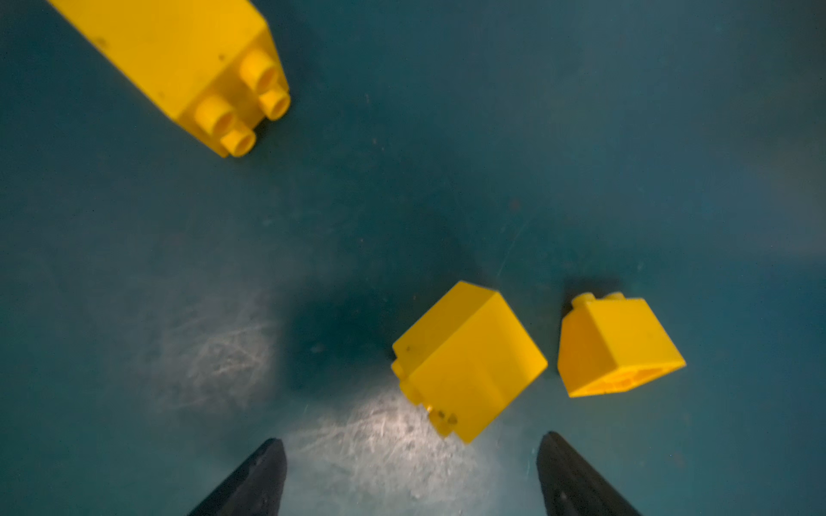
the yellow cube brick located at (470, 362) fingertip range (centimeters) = 3.0
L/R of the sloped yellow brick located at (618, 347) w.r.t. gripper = right
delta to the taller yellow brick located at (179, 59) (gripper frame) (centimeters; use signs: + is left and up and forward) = [5.3, 9.8, 1.8]
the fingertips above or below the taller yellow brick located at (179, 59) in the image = below
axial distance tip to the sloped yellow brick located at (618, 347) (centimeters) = 2.4
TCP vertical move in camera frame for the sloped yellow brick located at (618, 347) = up
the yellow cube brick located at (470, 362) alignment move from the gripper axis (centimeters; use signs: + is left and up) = [-1.9, 2.2]
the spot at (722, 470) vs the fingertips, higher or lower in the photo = lower
